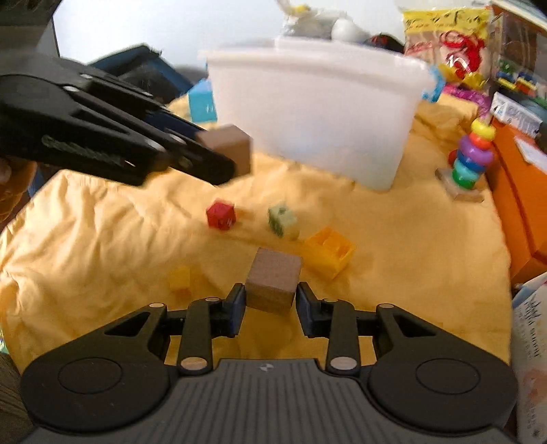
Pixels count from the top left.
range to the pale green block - 21.0 centimeters
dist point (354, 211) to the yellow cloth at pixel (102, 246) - 25.2 centimeters
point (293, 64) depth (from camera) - 20.3 centimeters
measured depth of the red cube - 22.2 centimeters
